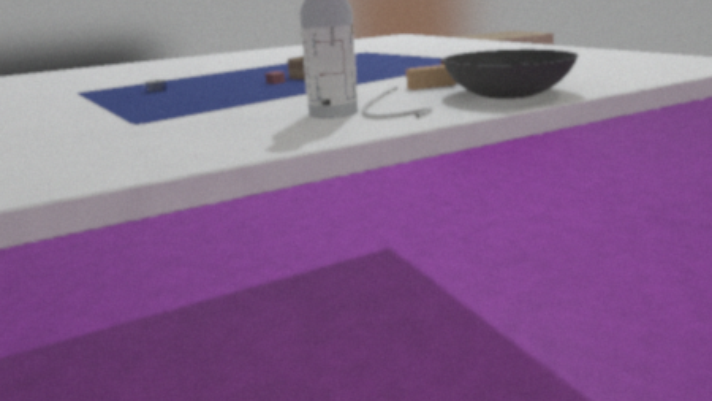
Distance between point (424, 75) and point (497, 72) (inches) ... 6.0 inches
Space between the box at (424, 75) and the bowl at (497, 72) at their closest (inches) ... 0.8 inches
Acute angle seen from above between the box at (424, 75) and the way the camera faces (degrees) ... 76°
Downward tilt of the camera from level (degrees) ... 21°
